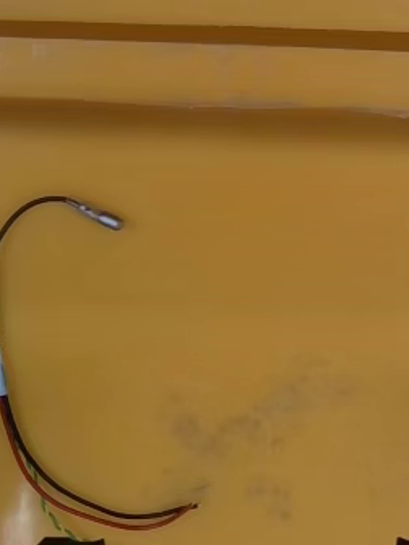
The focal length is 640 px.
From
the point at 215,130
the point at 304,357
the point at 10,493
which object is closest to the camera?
the point at 215,130

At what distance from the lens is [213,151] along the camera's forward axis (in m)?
0.236

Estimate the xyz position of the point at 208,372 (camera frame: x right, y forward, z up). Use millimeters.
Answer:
(2, 261, -40)

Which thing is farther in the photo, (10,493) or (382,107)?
(10,493)

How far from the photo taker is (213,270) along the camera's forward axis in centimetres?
24.8

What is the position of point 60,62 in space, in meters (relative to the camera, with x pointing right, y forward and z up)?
(-0.037, 0.167, 0.055)

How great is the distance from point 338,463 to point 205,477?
0.056 metres

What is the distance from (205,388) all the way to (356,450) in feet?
0.227

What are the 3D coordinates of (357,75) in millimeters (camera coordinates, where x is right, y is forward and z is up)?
(40, 163, 52)

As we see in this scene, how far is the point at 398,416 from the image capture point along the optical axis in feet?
0.862

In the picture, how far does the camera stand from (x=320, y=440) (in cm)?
26.7

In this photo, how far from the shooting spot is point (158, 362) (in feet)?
0.854

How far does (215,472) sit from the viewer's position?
0.273m

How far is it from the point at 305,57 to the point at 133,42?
45 millimetres

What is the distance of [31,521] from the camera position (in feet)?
0.930

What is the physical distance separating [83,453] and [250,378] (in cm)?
7.7

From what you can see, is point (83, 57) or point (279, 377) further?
point (279, 377)

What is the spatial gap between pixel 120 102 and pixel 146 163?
6.7cm

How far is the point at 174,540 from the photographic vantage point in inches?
11.16

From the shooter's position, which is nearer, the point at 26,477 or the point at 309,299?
the point at 309,299

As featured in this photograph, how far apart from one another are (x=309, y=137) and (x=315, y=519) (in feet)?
0.537

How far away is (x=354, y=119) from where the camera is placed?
0.755ft

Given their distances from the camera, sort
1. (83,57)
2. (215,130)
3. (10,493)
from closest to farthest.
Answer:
1. (83,57)
2. (215,130)
3. (10,493)
